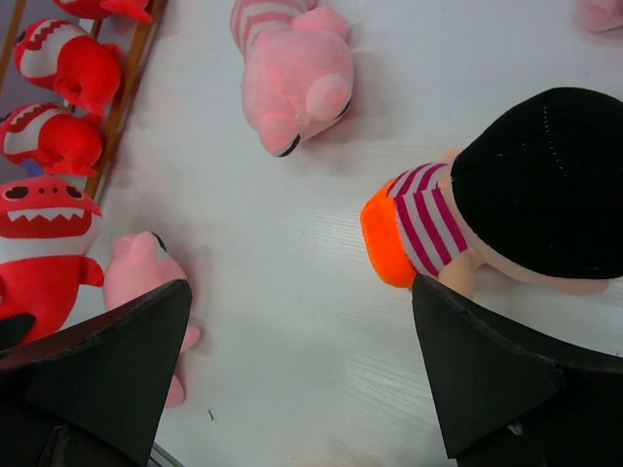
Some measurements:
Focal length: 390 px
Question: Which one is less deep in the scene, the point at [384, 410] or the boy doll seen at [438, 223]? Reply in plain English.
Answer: Out of the point at [384, 410] and the boy doll seen at [438, 223], closest to the camera is the boy doll seen at [438, 223].

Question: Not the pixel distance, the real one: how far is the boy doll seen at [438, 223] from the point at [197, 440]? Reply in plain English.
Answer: The segment joining the boy doll seen at [438, 223] and the point at [197, 440] has a length of 14.6 inches.

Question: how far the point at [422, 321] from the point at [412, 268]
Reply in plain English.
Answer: The estimated distance from the point at [412, 268] to the point at [422, 321] is 4.2 inches.

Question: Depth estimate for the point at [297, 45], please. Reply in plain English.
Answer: The distance from the camera to the point at [297, 45] is 12.2 inches.

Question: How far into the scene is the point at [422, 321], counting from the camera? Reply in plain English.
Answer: The camera is separated from the point at [422, 321] by 5.4 inches.

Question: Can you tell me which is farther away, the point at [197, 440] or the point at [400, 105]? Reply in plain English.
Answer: Of the point at [197, 440] and the point at [400, 105], the one with the larger depth is the point at [197, 440].

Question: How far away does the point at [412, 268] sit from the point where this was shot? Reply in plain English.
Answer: The camera is separated from the point at [412, 268] by 9.4 inches.

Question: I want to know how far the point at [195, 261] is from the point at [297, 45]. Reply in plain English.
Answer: Measured in 3D, the distance from the point at [195, 261] to the point at [297, 45] is 10.8 inches.

